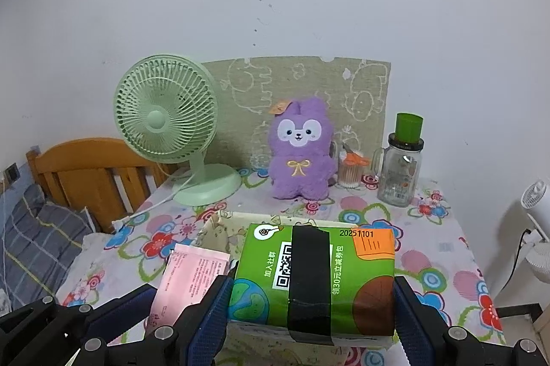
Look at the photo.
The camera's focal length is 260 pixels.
**Question:** Say which is more distant from the camera: the purple plush toy @ (300, 151) or the green desk fan @ (168, 125).
**Answer:** The purple plush toy.

**Question:** What's the 3D distance the green desk fan @ (168, 125) to the pink pack @ (189, 274)? Give it in m. Roughly is fine.
**Answer:** 0.35 metres.

**Question:** Next, the distance between the purple plush toy @ (300, 151) and the cotton-swab jar @ (351, 172). Give it in m. Roughly is fine.
**Answer:** 0.13 metres.

**Question:** For this image, determine the depth of the pink pack @ (189, 274). Give it in m. Roughly is fine.
**Answer:** 0.14 metres.

**Question:** Let's figure out how wide the purple plush toy @ (300, 151) is. Give it in m. Roughly is fine.
**Answer:** 0.12 metres.

